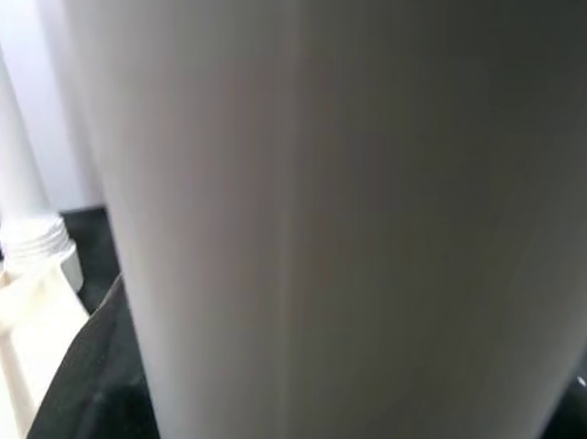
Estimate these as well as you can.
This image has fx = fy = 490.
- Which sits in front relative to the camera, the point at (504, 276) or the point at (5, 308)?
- The point at (504, 276)
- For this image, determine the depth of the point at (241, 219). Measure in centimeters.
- Approximately 4.7 cm
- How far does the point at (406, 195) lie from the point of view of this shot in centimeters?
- Approximately 4.4 cm
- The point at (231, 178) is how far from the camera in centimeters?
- Approximately 4.4 cm
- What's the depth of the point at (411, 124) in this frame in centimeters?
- Approximately 4.1 cm
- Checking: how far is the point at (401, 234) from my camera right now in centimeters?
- Approximately 4.6 cm
